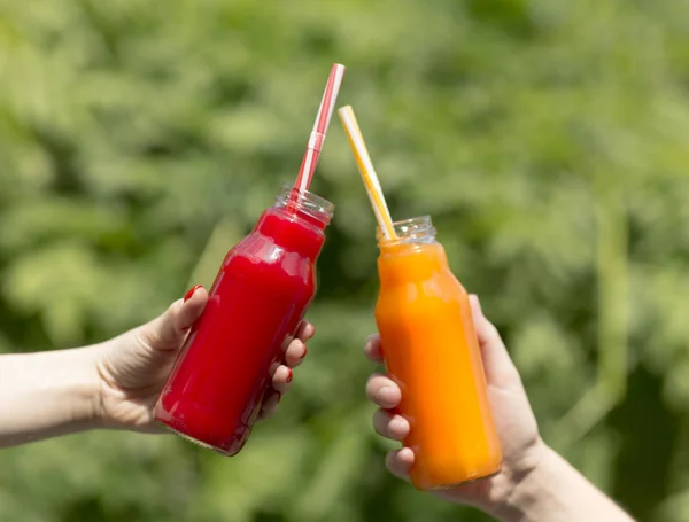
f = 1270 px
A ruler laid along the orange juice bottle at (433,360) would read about 16.5 centimeters.
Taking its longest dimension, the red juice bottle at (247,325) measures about 16.5 centimeters.
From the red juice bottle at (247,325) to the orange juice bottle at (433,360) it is 11.8 centimeters.
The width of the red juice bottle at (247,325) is 5.2 centimeters.
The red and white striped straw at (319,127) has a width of 0.8 centimeters.
